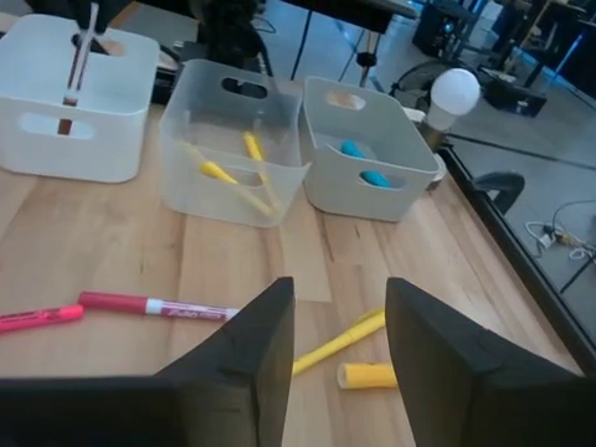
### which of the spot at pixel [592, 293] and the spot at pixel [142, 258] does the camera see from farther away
The spot at pixel [592, 293]

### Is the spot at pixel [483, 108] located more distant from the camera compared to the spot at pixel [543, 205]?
Yes

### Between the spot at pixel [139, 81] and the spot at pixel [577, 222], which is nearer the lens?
The spot at pixel [139, 81]

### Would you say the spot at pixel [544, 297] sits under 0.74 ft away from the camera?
No

